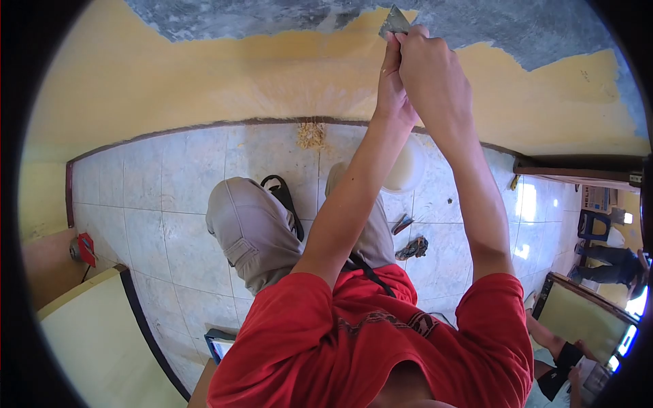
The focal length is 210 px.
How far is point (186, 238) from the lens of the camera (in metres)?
0.821

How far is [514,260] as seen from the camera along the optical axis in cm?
95.1

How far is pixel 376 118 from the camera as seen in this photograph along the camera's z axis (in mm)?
276

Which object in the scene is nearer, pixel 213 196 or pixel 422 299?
pixel 213 196

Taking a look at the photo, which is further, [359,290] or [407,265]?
[407,265]

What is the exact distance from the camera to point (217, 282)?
842mm

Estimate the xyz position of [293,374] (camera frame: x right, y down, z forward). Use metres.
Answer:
(-0.042, 0.160, 0.146)

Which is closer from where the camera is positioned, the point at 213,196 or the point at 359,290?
the point at 213,196

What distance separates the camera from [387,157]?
0.289 metres

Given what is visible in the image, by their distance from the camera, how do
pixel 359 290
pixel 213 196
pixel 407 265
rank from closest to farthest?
pixel 213 196, pixel 359 290, pixel 407 265

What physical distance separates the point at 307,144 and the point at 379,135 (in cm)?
55.7

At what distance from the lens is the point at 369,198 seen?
1.029ft

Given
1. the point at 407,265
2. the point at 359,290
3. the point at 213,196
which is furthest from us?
the point at 407,265

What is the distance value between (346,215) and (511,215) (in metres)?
1.193

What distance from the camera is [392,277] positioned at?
0.515 metres

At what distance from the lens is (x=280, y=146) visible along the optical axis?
795 mm

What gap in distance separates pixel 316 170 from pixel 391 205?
338mm

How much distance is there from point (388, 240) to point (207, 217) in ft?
1.494

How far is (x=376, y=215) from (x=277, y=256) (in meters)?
0.303

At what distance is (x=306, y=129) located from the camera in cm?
77.3

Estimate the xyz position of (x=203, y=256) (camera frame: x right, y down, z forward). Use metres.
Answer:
(-0.645, 0.242, 0.829)

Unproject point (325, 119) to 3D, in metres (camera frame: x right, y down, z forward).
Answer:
(-0.048, -0.321, 0.737)

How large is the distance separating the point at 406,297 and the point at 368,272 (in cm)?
12.4
